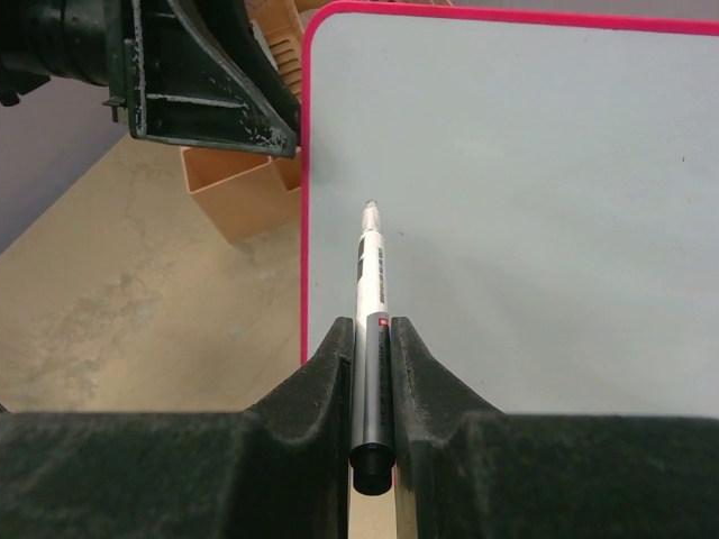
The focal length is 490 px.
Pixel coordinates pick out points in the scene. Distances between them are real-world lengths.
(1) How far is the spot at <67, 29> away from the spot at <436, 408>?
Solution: Just about 12 inches.
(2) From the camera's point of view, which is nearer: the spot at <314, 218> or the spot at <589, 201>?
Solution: The spot at <589, 201>, by the look of it.
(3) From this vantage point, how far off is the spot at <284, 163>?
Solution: Somewhere near 19 inches.
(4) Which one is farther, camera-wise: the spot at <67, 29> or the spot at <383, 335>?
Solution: The spot at <67, 29> lies farther out.
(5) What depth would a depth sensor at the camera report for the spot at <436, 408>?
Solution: Roughly 3 inches.
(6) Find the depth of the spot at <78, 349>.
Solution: It's about 20 inches away.
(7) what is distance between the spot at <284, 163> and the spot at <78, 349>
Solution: About 11 inches.
